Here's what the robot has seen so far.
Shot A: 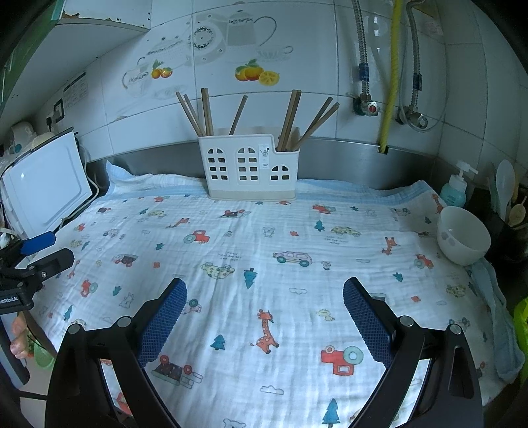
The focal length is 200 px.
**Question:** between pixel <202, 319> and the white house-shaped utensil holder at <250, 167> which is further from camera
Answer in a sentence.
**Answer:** The white house-shaped utensil holder at <250, 167> is more distant.

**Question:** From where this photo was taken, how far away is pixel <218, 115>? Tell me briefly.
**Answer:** Roughly 16.9 in.

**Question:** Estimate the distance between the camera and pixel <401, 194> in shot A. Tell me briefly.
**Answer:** Roughly 15.3 in from the viewpoint.

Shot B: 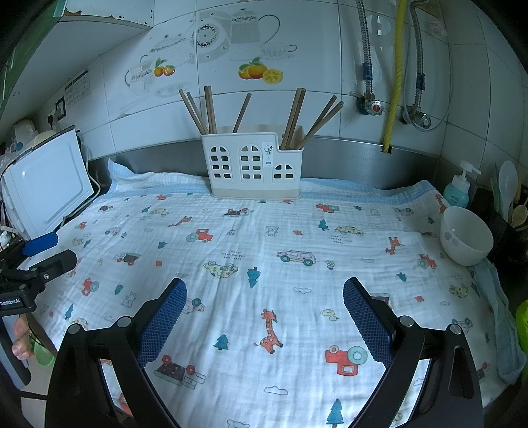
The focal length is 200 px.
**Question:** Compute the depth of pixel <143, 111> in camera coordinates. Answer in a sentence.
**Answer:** It's 16.6 in away.

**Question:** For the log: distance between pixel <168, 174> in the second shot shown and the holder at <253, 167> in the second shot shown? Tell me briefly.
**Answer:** Straight line: 10.0 in.

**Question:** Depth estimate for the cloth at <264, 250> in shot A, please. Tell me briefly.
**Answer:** 11.9 in.

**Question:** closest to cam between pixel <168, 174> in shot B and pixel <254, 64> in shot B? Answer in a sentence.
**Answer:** That's pixel <254, 64> in shot B.

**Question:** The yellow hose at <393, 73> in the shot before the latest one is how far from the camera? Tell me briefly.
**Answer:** Around 11.1 in.

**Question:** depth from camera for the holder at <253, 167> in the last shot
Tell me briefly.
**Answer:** 14.8 in from the camera.

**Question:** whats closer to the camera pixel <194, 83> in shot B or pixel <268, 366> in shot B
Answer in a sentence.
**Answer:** The nearer one is pixel <268, 366> in shot B.

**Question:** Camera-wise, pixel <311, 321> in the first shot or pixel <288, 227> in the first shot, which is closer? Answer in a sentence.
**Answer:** It looks like pixel <311, 321> in the first shot is nearer.

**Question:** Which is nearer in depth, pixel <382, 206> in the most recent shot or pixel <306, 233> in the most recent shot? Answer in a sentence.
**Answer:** That would be pixel <306, 233> in the most recent shot.

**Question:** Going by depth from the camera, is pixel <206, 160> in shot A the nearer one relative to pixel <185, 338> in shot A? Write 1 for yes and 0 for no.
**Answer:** 0

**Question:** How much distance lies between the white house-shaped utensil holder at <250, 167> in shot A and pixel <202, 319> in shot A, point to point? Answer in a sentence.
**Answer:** That's roughly 11.0 in.

